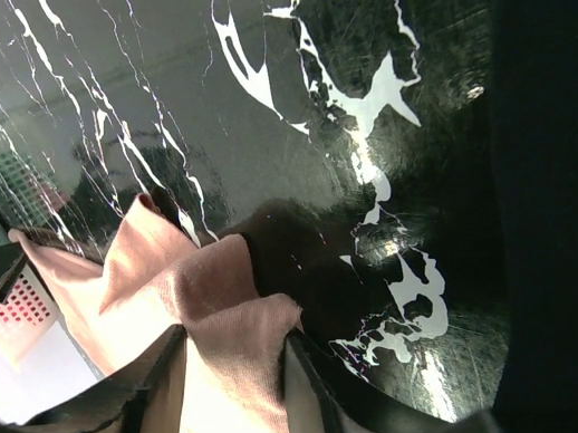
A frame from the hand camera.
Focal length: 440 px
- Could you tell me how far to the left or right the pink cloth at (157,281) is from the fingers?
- left: 2.8 centimetres
